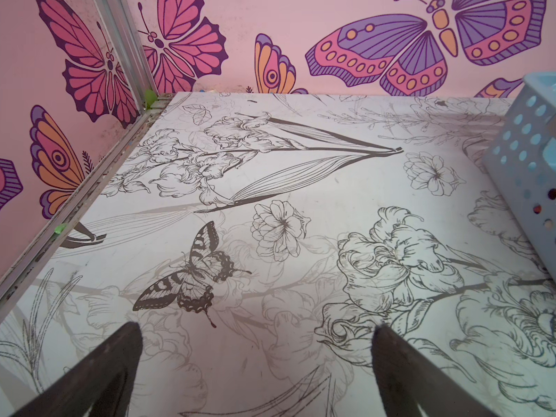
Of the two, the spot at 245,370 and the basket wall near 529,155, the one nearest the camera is the spot at 245,370.
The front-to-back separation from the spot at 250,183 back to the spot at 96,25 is six centimetres.
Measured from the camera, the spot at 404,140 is thirty centimetres away.
